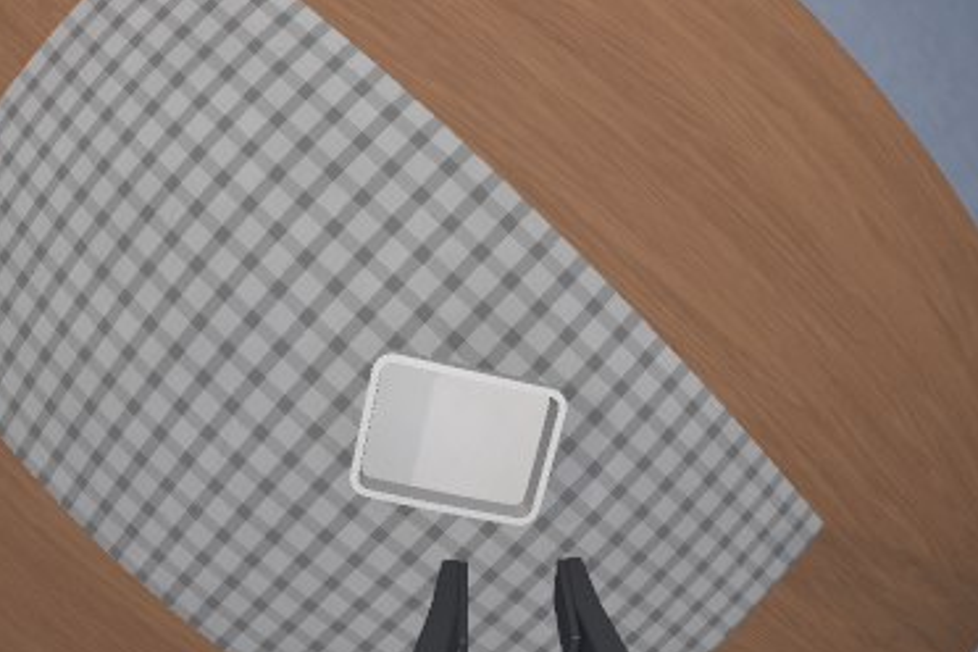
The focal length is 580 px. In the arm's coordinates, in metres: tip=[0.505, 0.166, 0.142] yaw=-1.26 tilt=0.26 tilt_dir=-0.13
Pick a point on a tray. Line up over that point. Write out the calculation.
Tray: at (456, 437)
Going straight down, the gripper lands at: (465, 452)
Gap right in the picture ≈ -0.005 m
Gap up in the picture ≈ 0.008 m
Picture right, in the arm's axes = (cos(yaw), sin(yaw)) = (cos(-1.26), sin(-1.26)) = (0.306, -0.952)
Picture up, in the arm's axes = (-sin(yaw), cos(yaw)) = (0.952, 0.306)
Move = gap right × picture right + gap up × picture up = -0.005 × (0.306, -0.952) + 0.008 × (0.952, 0.306) = (0.006, 0.007) m
Target = tip + move = (0.505, 0.166) + (0.006, 0.007) = (0.511, 0.173) m
Distance to move = √(0.006² + 0.007²) = 0.009 m
Lined up already (within 0.02 m)? 0.009 < 0.02, so yes
